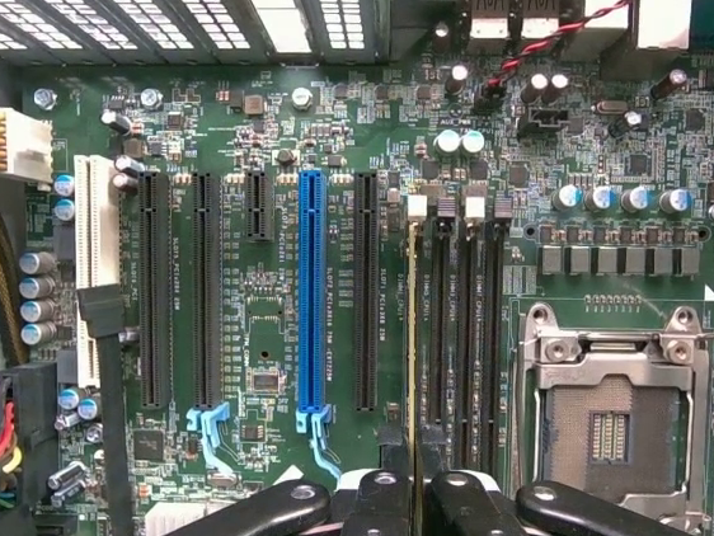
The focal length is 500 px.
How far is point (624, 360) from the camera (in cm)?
18.9
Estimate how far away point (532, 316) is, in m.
0.19
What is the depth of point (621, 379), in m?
0.19
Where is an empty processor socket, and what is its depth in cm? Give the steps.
Pixel: (609, 422)
Edge pixels: (521, 408), (708, 414)
Apparent size = sqrt((708 - 521)^2 + (414 - 408)^2) = 187 px
Actual size: about 7.3 cm
Distance from the camera = focal length * actual size / apparent size = 500 * 7.3 / 187 = 19.5 cm
